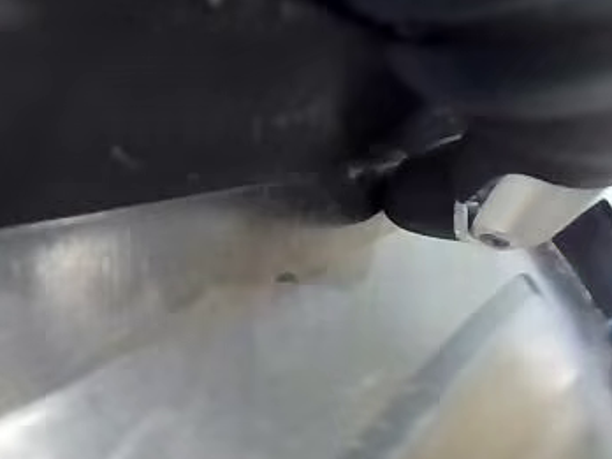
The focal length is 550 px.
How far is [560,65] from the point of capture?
7.6cm

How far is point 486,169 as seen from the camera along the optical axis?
109mm

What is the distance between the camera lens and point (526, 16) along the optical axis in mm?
70

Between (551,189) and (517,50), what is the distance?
0.117 ft

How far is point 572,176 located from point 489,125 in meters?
0.017

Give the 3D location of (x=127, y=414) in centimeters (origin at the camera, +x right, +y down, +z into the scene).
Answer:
(-3.2, 3.3, 9.3)

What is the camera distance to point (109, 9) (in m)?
0.073

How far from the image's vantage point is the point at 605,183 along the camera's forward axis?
0.100 metres

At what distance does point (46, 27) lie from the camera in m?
0.069

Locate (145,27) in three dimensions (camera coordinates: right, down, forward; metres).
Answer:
(-0.023, -0.029, 0.079)

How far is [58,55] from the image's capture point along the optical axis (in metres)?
0.073

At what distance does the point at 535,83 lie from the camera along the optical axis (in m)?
0.080

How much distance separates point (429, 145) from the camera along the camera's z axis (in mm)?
136

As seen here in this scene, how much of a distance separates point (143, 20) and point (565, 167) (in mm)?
69

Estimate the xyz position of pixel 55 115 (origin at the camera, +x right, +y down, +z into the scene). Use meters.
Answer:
(-0.038, -0.017, 0.080)
